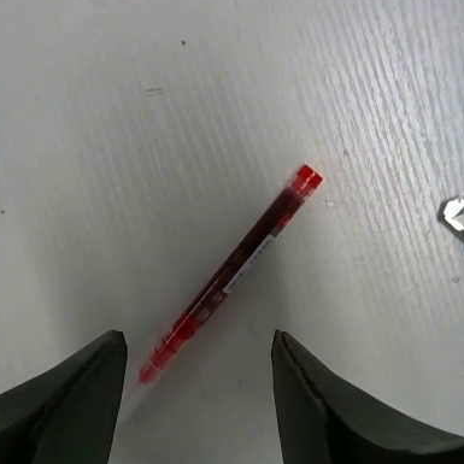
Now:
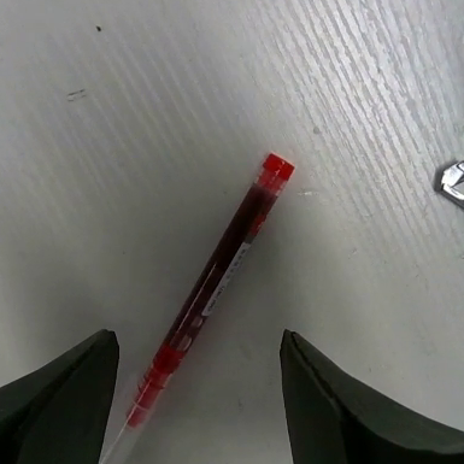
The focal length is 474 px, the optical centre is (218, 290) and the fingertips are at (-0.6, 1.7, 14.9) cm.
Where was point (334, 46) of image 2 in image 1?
[371, 86]
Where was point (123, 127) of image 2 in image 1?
[187, 124]
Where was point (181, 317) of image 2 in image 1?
[204, 291]
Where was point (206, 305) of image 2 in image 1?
[228, 284]
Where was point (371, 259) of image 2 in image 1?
[375, 270]
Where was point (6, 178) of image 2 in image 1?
[81, 150]
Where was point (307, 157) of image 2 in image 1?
[335, 173]
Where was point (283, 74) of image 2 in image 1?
[326, 102]
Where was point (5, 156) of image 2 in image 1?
[84, 130]
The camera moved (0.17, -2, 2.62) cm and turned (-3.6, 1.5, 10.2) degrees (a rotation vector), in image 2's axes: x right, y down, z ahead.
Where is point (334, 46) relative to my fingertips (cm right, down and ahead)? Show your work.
Match in image 1: (371, 86)
Lens distortion: small
With the camera's turn undone = (371, 86) rotated by (3.6, -1.5, -10.2) degrees = (320, 28)
Shift in y = 28 − 46 = -18 px
Pixels from centre = 28 − 290 = -262 px
Depth = (focal length × move down − pixels from centre × move ahead) ÷ shift = (474 × (-2) − (-262) × 2.62) ÷ (-18) = (-948 − (-686.44)) ÷ (-18) = -261.56 ÷ (-18) = 14.5 cm
Right of the camera = (x − centre x) × depth ÷ focal length = (334 − 218) × 14.5 ÷ 474 = 3.5 cm
Down from the camera = (y − centre y) × depth ÷ focal length = (46 − 290) × 14.5 ÷ 474 = -7.5 cm
From the fingertips = (right, down, depth) − fingertips = (3.5, -7.5, 14.5) − (-0.6, 1.7, 14.9) = (4.1, -9.2, -0.4) cm
Between the fingers? no
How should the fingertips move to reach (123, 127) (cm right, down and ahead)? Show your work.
Match in image 1: (187, 124)
Lens distortion: small
With the camera's turn undone = (187, 124) rotated by (3.6, -1.5, -10.2) degrees = (141, 99)
Shift in y = 99 − 127 = -28 px
Pixels from centre = 99 − 290 = -191 px
Depth = (focal length × move down − pixels from centre × move ahead) ÷ shift = (474 × (-2) − (-191) × 2.62) ÷ (-28) = (-948 − (-500.42)) ÷ (-28) = -447.58 ÷ (-28) = 16.0 cm
Right of the camera = (x − centre x) × depth ÷ focal length = (123 − 218) × 16.0 ÷ 474 = -3.2 cm
Down from the camera = (y − centre y) × depth ÷ focal length = (127 − 290) × 16.0 ÷ 474 = -5.5 cm
From the fingertips = (right, down, depth) − fingertips = (-3.2, -5.5, 16.0) − (-0.6, 1.7, 14.9) = (-2.6, -7.2, 1.1) cm
Between the fingers? no
